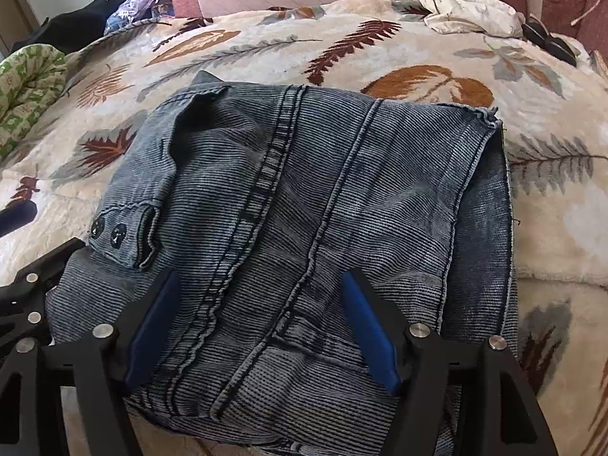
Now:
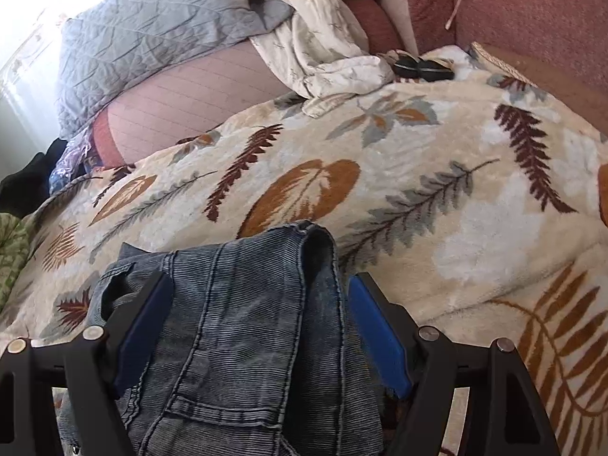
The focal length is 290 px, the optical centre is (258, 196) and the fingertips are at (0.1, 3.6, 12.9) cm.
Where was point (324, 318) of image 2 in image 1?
[487, 237]
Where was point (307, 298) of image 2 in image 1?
[460, 207]
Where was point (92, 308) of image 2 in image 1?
[138, 144]
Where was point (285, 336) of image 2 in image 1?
[439, 250]
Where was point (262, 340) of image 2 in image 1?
[411, 248]
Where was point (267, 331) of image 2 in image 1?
[421, 237]
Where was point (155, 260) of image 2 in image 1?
[267, 91]
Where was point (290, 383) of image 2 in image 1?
[442, 315]
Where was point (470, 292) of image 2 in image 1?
[596, 269]
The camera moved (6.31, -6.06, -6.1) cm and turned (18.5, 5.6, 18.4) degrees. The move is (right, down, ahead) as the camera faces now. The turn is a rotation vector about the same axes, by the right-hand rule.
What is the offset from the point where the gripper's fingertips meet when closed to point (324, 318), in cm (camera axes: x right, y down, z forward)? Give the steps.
Match in image 1: (487, 237)
Lens distortion: too large to triangulate
Depth ~ 16.8 cm
Right of the camera ~ 4.2 cm
Down from the camera ~ 7.7 cm
Offset = (right, down, depth) - fingertips = (4.2, 7.7, 16.8) - (0.1, 3.6, 12.9) = (4.1, 4.1, 3.9) cm
Between the fingers? no
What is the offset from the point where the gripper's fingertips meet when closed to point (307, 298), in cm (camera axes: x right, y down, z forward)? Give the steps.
Match in image 1: (460, 207)
Lens distortion: too large to triangulate
Depth ~ 19.6 cm
Right of the camera ~ 3.5 cm
Down from the camera ~ 7.3 cm
Offset = (right, down, depth) - fingertips = (3.5, 7.3, 19.6) - (0.1, 3.6, 12.9) = (3.4, 3.7, 6.7) cm
Between the fingers? no
